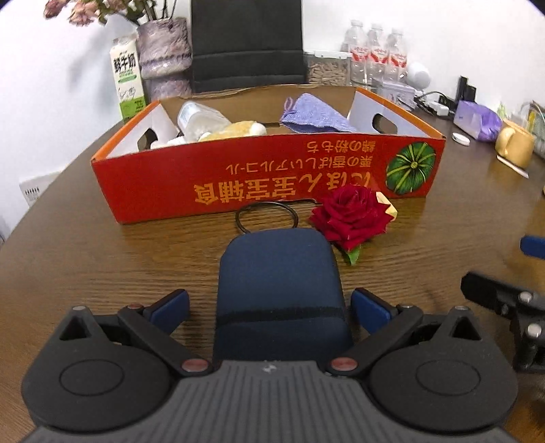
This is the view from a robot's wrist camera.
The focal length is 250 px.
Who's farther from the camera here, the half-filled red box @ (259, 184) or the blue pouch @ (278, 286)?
the half-filled red box
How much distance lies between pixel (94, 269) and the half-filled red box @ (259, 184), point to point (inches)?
7 in
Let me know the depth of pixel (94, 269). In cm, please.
18 cm
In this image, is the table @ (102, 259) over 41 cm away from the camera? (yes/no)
no
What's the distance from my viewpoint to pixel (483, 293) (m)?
0.11 m
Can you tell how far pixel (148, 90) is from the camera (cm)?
58 cm
